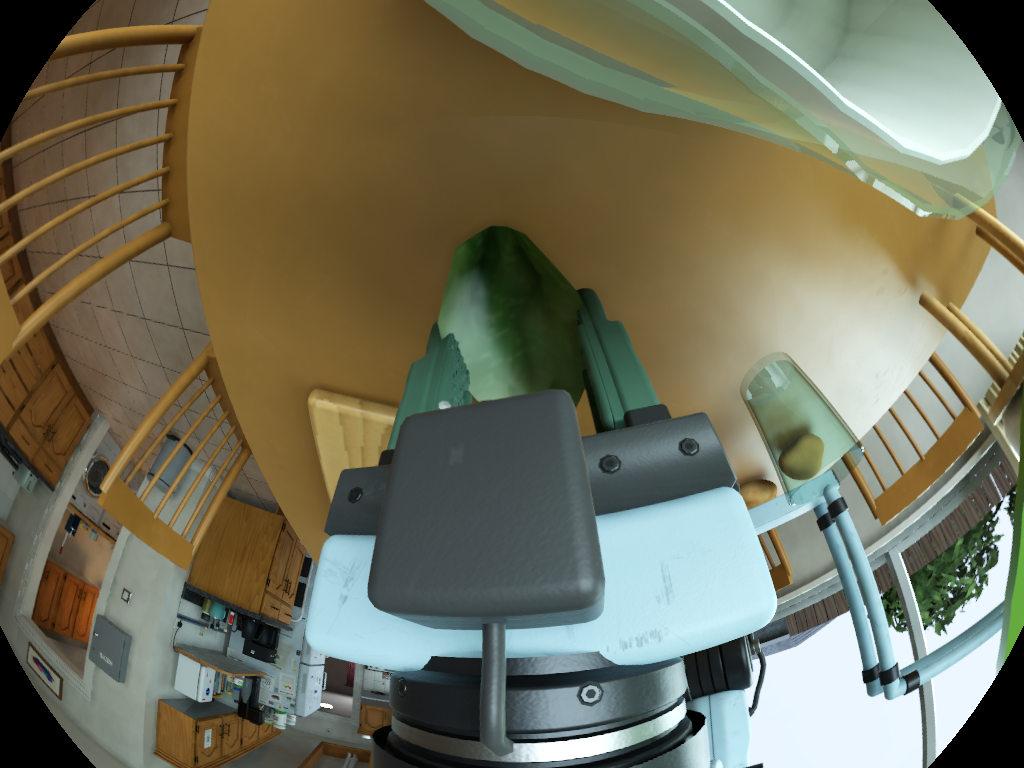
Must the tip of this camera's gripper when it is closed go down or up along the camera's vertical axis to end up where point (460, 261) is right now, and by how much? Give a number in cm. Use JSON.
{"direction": "up", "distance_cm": 2.0}

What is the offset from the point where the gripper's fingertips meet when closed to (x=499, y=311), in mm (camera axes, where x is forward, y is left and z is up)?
(-7, 8, 6)

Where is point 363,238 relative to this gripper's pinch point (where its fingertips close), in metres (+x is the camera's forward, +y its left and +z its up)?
(0.012, 0.086, 0.056)

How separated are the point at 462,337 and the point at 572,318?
4.9cm

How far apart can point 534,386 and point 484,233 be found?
0.09 metres

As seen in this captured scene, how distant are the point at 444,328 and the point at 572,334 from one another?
0.06m

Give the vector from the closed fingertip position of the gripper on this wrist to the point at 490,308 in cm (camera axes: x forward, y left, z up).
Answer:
(-0.9, 1.2, 0.7)

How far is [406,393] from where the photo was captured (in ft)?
0.38

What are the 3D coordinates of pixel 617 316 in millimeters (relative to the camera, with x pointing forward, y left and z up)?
(208, -67, 43)

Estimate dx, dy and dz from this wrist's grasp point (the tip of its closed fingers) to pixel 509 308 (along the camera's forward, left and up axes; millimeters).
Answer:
(-5, 4, 8)

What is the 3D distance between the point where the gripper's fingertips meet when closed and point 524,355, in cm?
2.0

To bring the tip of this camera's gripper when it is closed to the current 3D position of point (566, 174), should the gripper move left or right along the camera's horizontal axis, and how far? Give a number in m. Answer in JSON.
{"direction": "right", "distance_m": 0.025}

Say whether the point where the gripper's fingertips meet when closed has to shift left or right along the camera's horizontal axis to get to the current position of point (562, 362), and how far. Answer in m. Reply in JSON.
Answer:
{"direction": "right", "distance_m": 0.022}

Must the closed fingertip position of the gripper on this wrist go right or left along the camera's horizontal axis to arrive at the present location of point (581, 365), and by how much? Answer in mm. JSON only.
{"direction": "right", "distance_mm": 29}

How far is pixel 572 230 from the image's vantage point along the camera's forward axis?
0.17 meters

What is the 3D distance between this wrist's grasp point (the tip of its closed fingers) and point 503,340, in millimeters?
10

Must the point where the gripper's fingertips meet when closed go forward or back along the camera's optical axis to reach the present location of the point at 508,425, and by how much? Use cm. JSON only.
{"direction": "back", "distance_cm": 10.3}

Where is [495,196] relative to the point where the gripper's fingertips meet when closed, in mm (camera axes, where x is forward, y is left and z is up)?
(1, 11, 70)

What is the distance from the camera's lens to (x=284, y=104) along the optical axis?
0.11 metres

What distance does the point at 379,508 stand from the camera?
0.235 feet
